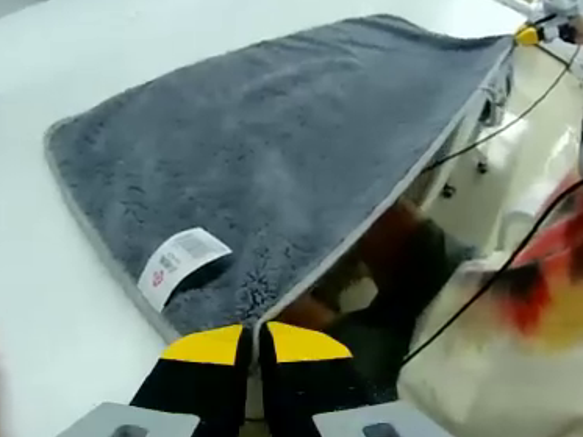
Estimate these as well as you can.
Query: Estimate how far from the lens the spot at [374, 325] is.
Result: About 44.5 cm from the camera.
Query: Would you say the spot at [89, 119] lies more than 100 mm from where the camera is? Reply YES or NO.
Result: YES
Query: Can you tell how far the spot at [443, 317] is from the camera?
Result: The spot at [443, 317] sits about 40.0 cm away.
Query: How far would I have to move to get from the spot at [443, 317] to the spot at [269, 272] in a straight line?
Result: 31.5 cm
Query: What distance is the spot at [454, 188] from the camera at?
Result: About 142.1 cm.
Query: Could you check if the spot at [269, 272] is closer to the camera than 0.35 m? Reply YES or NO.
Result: YES
